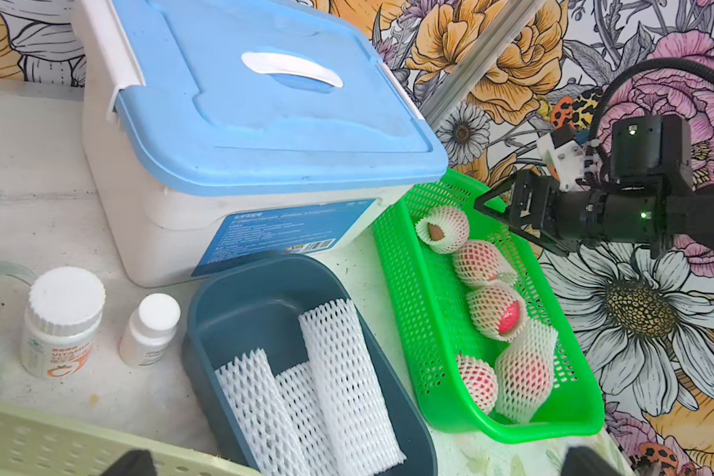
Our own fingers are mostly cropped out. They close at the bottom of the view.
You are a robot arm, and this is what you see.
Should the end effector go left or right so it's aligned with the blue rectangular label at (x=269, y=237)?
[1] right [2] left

[2]

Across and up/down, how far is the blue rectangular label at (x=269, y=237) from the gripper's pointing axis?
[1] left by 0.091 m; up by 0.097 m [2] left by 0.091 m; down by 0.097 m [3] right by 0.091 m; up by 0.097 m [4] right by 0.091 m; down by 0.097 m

[2]

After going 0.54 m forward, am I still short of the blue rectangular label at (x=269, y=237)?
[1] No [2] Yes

[1]

